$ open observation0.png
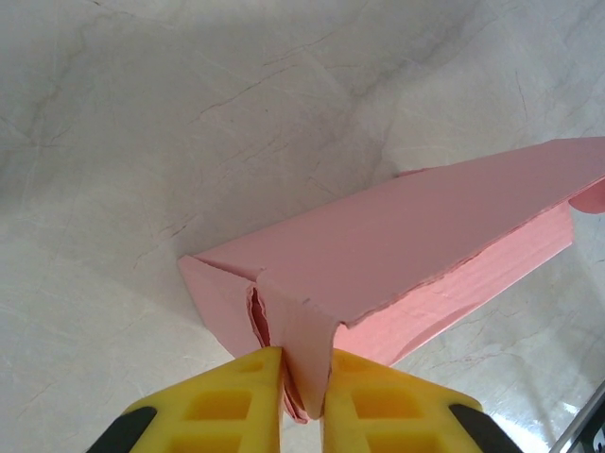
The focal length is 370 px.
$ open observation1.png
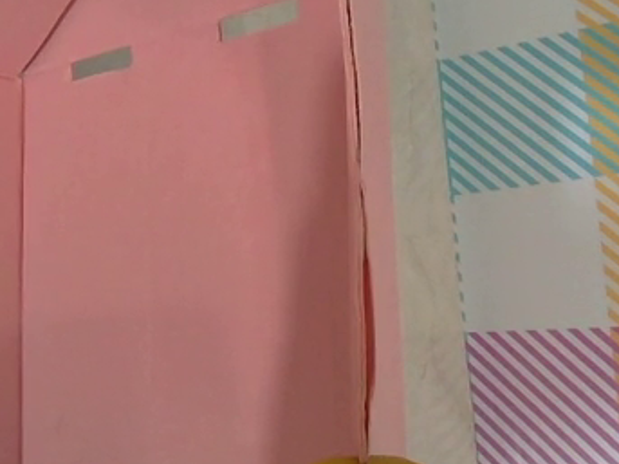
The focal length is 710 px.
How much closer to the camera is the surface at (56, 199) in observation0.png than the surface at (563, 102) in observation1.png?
24.4 cm
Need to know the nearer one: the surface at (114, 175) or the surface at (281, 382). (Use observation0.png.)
the surface at (281, 382)
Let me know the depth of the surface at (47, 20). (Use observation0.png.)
15.9 cm
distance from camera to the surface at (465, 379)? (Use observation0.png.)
28.6 cm
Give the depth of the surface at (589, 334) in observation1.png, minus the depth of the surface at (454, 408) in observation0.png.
33.7 cm
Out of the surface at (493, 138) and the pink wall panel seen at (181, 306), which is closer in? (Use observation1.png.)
the pink wall panel seen at (181, 306)
